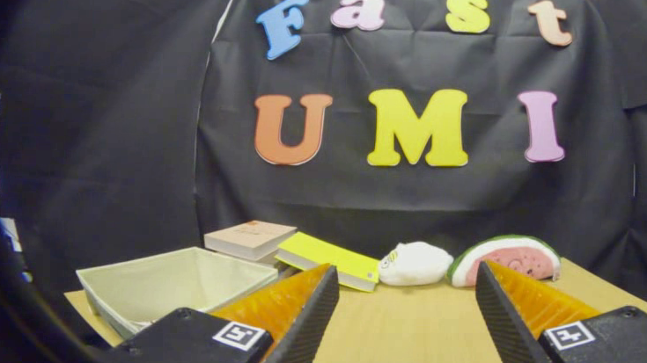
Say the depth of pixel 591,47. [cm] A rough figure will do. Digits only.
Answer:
64
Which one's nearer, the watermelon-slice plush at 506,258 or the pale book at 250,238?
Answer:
watermelon-slice plush
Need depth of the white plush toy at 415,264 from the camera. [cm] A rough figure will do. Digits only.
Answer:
65
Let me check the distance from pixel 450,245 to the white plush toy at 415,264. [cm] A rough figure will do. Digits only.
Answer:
35
